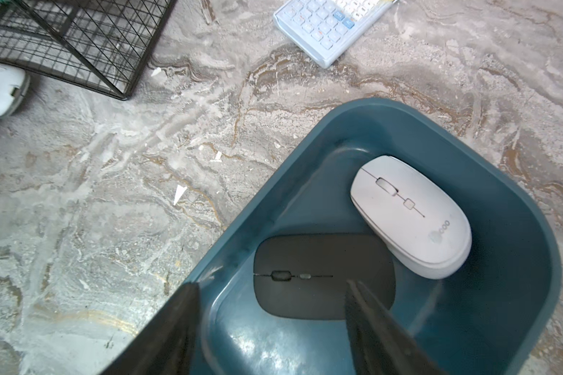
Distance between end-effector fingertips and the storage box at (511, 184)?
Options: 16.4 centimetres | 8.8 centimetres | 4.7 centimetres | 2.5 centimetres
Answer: 16.4 centimetres
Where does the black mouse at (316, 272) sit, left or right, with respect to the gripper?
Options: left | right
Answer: right
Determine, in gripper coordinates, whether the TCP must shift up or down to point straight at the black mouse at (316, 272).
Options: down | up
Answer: down
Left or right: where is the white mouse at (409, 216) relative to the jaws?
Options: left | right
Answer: right
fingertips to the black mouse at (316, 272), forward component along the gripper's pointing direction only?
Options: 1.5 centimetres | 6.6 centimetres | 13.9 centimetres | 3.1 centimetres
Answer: 6.6 centimetres
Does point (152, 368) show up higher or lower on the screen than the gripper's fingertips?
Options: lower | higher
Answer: lower
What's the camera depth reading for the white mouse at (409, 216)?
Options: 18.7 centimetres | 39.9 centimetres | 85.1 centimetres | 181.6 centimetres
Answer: 18.7 centimetres
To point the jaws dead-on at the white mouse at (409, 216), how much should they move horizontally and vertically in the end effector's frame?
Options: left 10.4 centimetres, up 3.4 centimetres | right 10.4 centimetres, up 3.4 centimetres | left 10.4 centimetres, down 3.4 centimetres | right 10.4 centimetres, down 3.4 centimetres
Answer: right 10.4 centimetres, down 3.4 centimetres
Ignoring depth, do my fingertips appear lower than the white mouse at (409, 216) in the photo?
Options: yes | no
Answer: yes
